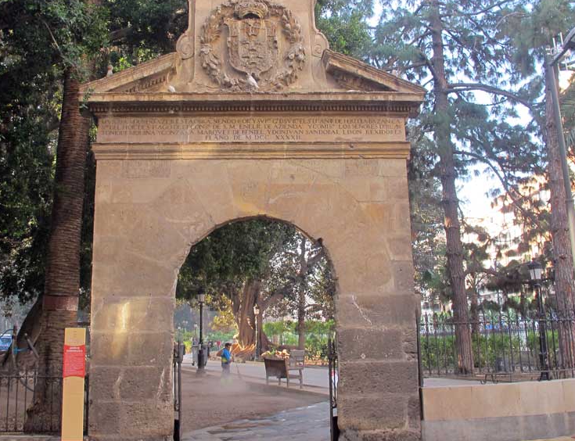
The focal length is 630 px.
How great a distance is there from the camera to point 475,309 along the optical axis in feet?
82.3

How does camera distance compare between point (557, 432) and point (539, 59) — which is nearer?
point (557, 432)

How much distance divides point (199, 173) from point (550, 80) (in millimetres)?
7012

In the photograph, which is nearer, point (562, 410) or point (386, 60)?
point (562, 410)

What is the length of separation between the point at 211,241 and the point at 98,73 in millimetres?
5070

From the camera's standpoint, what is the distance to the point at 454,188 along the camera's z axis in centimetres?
2303

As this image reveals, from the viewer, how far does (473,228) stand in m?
33.7

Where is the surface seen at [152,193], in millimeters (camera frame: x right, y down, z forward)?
(-2225, -446, 10297)

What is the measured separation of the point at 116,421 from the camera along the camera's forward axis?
31.6 feet

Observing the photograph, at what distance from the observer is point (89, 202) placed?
1464cm

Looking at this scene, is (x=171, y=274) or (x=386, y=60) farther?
(x=386, y=60)

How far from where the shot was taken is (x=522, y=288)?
2567cm

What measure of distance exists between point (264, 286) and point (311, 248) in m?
4.32

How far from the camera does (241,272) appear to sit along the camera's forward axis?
1828 centimetres

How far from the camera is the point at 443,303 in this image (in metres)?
27.6

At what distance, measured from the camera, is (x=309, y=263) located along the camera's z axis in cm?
3711

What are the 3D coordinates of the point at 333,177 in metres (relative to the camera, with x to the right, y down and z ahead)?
(0.77, -0.73, 10.57)

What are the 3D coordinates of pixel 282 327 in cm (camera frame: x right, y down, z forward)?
(-53, 991, 5875)

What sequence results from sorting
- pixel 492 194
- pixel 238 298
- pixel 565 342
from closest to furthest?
pixel 565 342, pixel 492 194, pixel 238 298

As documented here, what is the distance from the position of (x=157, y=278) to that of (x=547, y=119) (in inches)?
556

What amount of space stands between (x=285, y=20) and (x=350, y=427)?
6.87 metres

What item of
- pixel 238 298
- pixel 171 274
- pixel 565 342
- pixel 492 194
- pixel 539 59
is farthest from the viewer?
pixel 238 298

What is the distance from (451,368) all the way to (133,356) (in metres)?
7.46
